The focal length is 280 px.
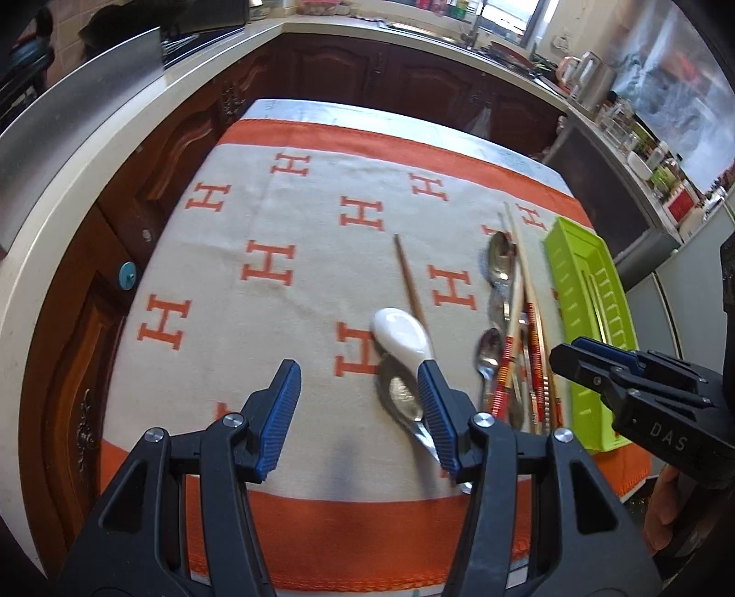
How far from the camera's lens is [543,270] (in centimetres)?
31.1

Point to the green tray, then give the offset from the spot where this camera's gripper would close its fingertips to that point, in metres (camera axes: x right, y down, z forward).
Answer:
[580, 297], offset (0.249, -0.025, 0.117)

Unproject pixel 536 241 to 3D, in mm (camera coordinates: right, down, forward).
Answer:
(247, -66, 336)

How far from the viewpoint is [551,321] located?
0.273 metres

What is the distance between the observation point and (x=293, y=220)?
275 mm

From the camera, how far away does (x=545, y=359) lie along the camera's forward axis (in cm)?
23.9

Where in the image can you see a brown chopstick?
(409, 281)

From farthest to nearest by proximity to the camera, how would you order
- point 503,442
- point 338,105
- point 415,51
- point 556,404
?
point 415,51 > point 338,105 > point 556,404 > point 503,442

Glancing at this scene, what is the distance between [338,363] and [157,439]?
0.525ft

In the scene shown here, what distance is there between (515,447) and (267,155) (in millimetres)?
375

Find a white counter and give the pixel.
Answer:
(92,184)

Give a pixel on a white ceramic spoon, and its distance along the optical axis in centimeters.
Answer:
(402, 335), 21.4 centimeters

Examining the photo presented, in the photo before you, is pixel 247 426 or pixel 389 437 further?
pixel 389 437

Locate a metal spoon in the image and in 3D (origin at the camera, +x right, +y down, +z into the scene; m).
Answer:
(404, 400), at (0.034, 0.085, 0.202)

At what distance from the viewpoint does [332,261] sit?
25.8cm

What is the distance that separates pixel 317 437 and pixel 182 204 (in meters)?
0.274

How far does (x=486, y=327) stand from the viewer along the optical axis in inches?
9.96

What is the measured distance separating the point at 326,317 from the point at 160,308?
0.151m

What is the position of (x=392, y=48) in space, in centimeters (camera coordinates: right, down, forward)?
(10.1, -76.3, 65.3)

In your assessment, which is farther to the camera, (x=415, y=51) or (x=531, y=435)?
(x=415, y=51)

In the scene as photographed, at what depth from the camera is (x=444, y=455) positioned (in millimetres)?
75

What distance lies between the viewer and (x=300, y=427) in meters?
0.183
